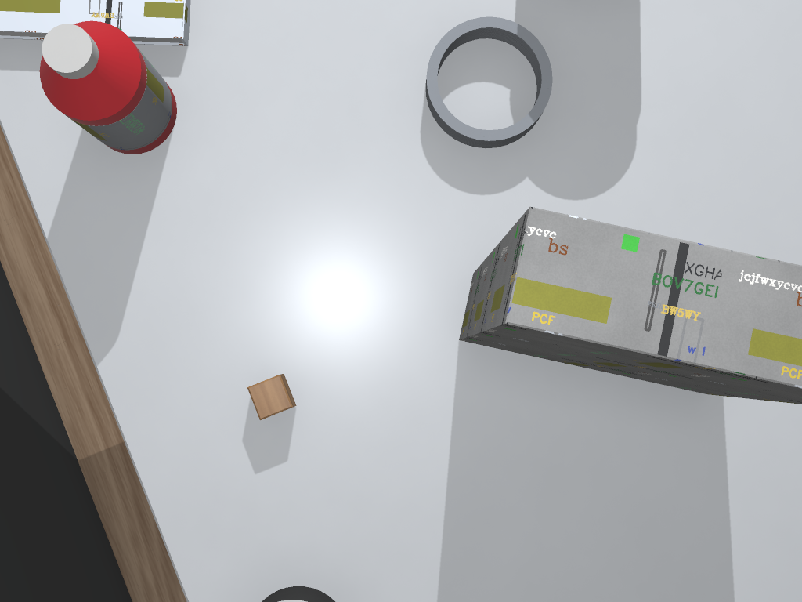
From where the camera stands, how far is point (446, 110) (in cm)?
69.2

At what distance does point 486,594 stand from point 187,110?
421mm

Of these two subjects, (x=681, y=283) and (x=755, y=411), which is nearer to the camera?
(x=681, y=283)

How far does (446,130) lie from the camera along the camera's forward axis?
709 millimetres

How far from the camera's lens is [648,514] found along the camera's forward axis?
0.70 meters

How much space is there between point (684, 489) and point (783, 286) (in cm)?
33.4

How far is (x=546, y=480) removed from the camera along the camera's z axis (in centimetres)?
69.9

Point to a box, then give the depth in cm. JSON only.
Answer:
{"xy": [641, 307], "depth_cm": 40.0}

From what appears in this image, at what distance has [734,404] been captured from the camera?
703 mm

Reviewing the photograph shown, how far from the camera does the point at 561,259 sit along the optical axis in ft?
1.32

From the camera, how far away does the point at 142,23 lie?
70.2cm

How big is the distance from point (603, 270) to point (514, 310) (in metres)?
0.04

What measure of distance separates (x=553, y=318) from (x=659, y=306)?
1.76 inches

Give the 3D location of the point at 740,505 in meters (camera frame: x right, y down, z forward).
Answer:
(0.248, 0.149, 0.698)

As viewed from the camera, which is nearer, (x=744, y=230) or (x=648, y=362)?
(x=648, y=362)

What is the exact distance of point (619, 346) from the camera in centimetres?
40.0

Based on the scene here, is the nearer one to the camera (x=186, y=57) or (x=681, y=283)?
(x=681, y=283)

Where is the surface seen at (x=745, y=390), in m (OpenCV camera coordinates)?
(0.189, 0.049, 0.524)
